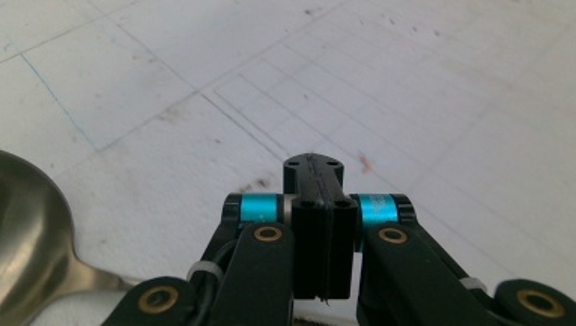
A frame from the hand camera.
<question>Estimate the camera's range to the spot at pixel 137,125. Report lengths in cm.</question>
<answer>Approx. 17.6 cm</answer>
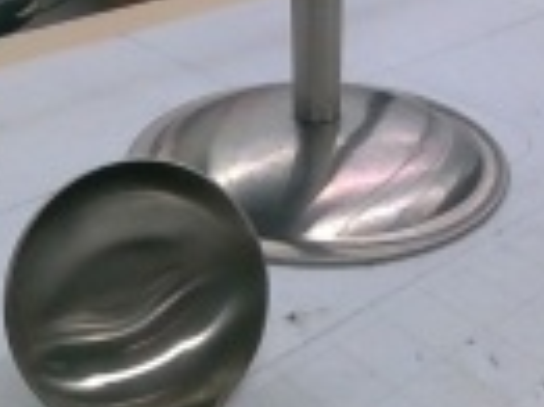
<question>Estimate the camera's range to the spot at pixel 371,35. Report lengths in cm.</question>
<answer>Approx. 48.6 cm</answer>
